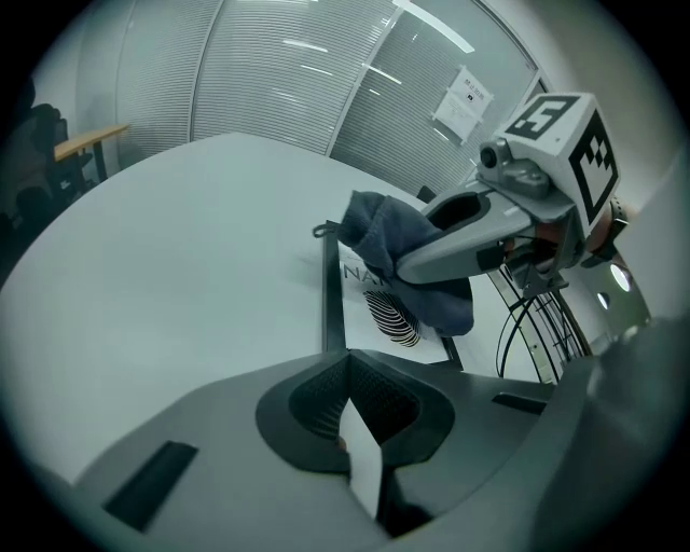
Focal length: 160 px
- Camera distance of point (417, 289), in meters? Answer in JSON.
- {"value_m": 0.118}
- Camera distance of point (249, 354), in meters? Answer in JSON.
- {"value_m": 0.090}
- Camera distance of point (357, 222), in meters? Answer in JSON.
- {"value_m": 0.099}
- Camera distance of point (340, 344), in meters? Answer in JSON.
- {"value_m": 0.116}
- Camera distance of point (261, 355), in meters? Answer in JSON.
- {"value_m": 0.093}
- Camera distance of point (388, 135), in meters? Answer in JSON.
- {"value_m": 0.920}
